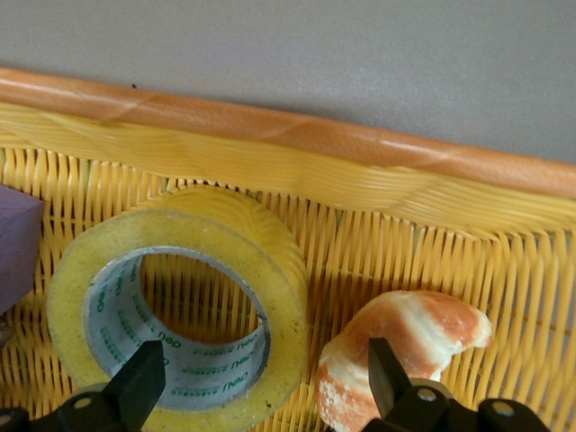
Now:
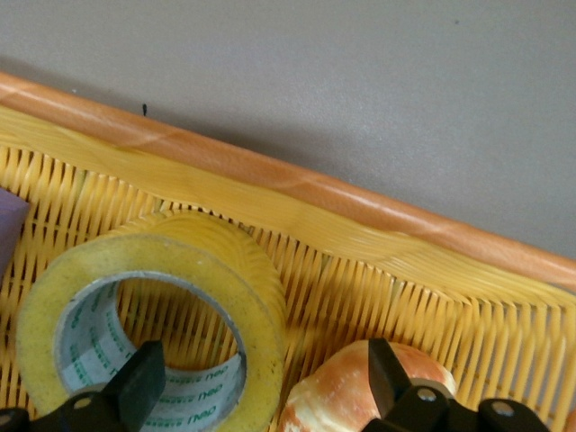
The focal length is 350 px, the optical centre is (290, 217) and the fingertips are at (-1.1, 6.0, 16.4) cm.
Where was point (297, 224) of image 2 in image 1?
[301, 180]
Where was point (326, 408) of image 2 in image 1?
[357, 362]
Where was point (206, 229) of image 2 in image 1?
[212, 199]
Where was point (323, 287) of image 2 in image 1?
[341, 244]
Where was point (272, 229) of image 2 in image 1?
[279, 191]
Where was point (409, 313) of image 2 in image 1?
[434, 260]
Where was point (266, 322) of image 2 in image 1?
[281, 282]
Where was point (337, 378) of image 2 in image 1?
[365, 332]
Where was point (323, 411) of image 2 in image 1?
[355, 366]
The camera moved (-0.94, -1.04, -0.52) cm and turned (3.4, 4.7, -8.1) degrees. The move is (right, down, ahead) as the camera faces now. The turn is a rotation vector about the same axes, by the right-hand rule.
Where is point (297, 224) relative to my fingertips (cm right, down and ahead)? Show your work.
Match in image 1: (301, 180)
Lens distortion: small
Corrected for the turn = (301, 180) rotated by (-3.4, -4.7, 8.1) degrees = (276, 201)
Disparity in y = 201 − 224 = -23 px
Pixels from centre = 201 − 217 = -16 px
Depth = (focal length × move down − pixels from centre × move ahead) / disparity = (350 × (-1.04) − (-16) × (-0.52)) / (-23) = (-364 − 8.32) / (-23) = -372.32 / (-23) = 16.2 cm
Right of the camera = (x − centre x) × depth / focal length = (297 − 290) × 16.2 / 350 = 0.3 cm
Down from the camera = (y − centre y) × depth / focal length = (224 − 217) × 16.2 / 350 = 0.3 cm
Offset = (right, down, depth) − fingertips = (0.3, 0.3, 16.2) − (-1.1, 6.0, 16.4) = (1.4, -5.7, -0.2) cm
Between the fingers? no
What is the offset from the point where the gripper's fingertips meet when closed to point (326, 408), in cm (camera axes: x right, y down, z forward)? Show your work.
Match in image 1: (357, 362)
Lens distortion: small
Corrected for the turn = (357, 362) rotated by (-3.4, -4.7, 8.1) degrees = (306, 392)
Disparity in x = 306 − 326 = -20 px
Pixels from centre = 306 − 290 = 16 px
Depth = (focal length × move right − pixels from centre × move ahead) / disparity = (350 × (-0.94) − 16 × (-0.52)) / (-20) = (-329 − (-8.32)) / (-20) = -320.68 / (-20) = 16.0 cm
Right of the camera = (x − centre x) × depth / focal length = (326 − 290) × 16.0 / 350 = 1.6 cm
Down from the camera = (y − centre y) × depth / focal length = (408 − 217) × 16.0 / 350 = 8.7 cm
Offset = (right, down, depth) − fingertips = (1.6, 8.7, 16.0) − (-1.1, 6.0, 16.4) = (2.7, 2.7, -0.4) cm
Between the fingers? no
